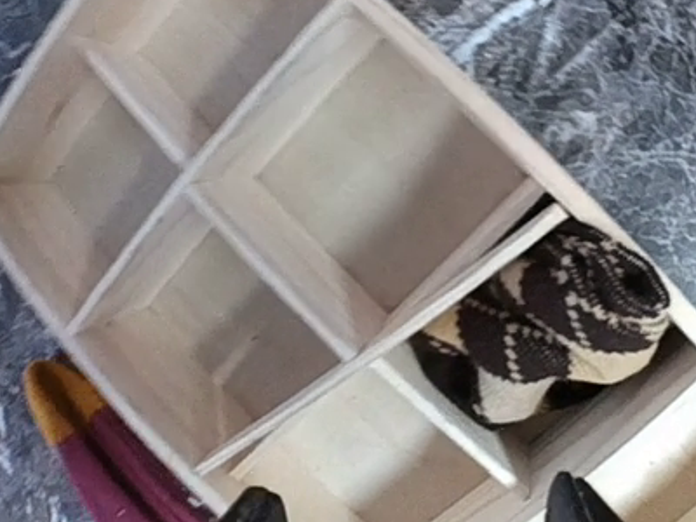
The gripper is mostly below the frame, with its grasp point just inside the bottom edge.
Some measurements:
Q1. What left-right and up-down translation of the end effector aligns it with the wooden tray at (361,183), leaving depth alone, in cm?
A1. 1.7 cm to the left / 0.0 cm up

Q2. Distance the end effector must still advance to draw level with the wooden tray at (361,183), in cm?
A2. approx. 13.9 cm

